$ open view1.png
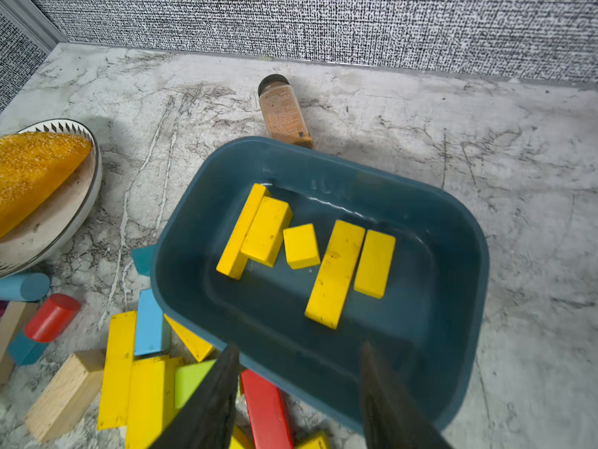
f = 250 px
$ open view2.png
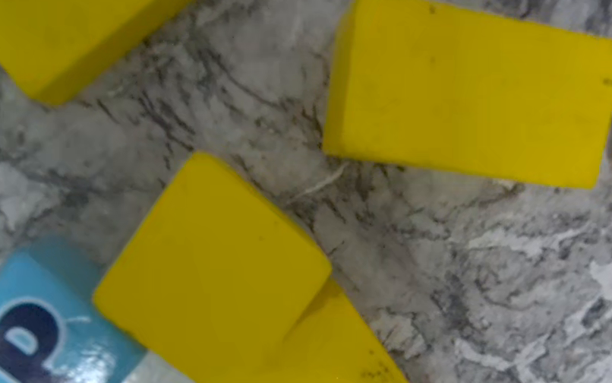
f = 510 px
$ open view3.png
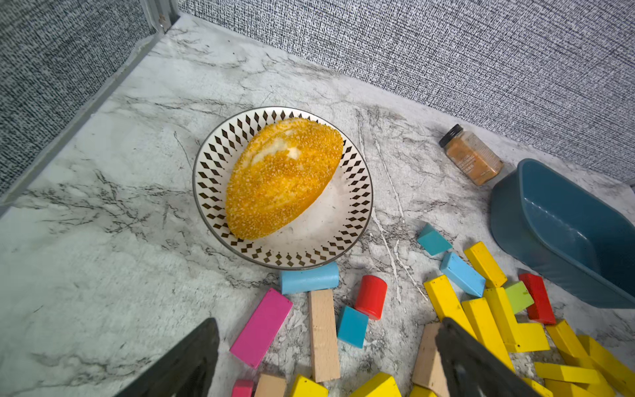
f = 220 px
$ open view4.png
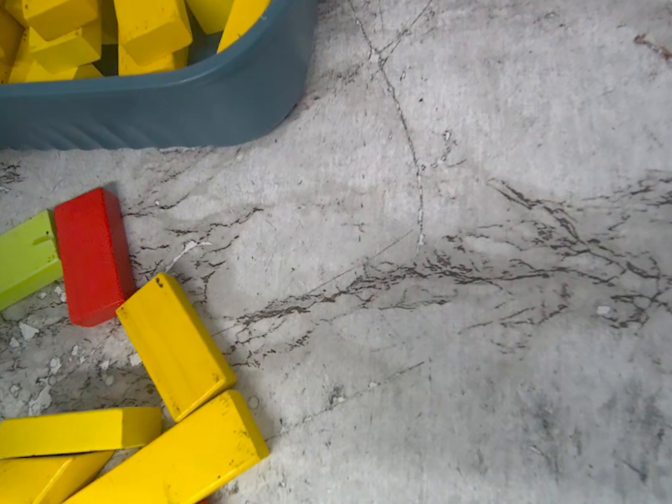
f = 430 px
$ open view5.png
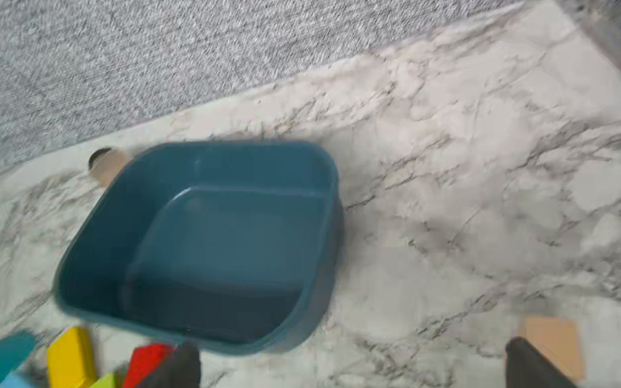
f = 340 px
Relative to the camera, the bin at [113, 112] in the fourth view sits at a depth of 187 mm.
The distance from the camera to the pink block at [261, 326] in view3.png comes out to 205 mm.
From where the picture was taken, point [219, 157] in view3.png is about 255 mm away.
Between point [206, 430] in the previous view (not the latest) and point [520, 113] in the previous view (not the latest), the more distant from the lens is point [520, 113] in the previous view (not the latest).
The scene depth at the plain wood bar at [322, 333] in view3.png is 217 mm.
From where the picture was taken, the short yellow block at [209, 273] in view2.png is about 82 mm away.
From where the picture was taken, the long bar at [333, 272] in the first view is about 232 mm away.
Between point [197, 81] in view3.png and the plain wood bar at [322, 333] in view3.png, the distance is 354 mm.
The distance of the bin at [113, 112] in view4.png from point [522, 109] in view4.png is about 181 mm.
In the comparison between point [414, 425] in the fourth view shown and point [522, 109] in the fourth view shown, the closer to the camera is point [414, 425] in the fourth view shown.
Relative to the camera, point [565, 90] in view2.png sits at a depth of 93 mm.
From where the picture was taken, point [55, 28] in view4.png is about 200 mm away.
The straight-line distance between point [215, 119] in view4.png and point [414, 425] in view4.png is 147 mm.
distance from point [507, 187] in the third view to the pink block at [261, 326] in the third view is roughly 400 mm
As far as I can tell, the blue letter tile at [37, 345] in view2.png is 90 mm from the camera.
